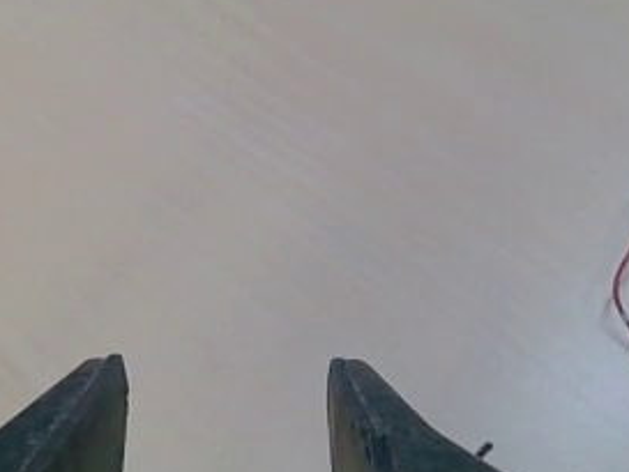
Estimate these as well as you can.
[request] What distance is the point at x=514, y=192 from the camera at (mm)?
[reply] Depth: 303mm.
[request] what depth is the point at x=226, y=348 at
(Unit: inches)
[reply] The camera is 11.7in from the point at x=226, y=348.
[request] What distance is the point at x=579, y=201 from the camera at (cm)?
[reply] The point at x=579, y=201 sits about 29.7cm away.
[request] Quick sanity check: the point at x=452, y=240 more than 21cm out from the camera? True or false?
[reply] true
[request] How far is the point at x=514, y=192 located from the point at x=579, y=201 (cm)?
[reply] They're about 2.1cm apart.
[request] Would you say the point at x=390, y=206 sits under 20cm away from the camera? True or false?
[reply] false
